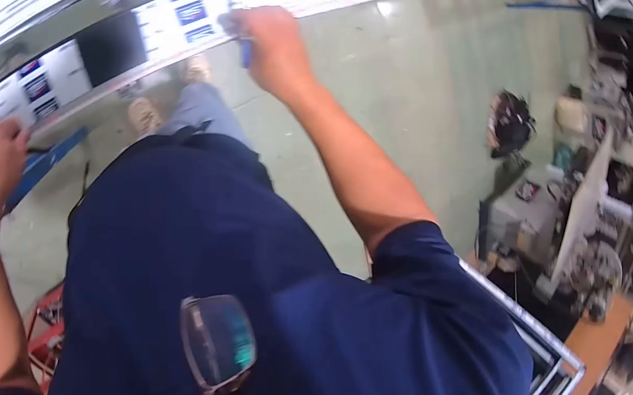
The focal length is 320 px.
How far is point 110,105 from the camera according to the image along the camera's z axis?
3.510 feet

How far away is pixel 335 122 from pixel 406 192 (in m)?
0.126

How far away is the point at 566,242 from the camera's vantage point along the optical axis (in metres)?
1.754

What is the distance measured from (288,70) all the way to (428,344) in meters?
0.341

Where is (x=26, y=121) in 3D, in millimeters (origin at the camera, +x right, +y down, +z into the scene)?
(-396, -101, 303)

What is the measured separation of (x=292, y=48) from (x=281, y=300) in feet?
1.057

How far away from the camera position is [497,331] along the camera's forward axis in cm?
20.4

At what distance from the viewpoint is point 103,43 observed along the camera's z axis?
0.338 m

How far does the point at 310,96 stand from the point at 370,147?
0.330ft

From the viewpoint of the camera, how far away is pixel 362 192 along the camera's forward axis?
0.407m

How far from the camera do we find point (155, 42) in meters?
0.370

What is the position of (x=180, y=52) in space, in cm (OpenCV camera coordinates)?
(-18.5, -20.2, 38.7)

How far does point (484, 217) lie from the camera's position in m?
2.621

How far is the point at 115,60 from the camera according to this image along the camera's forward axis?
35.3cm

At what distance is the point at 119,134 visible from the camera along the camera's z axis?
3.669ft

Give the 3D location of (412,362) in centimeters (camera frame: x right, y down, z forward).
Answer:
(6.5, 10.5, 18.2)
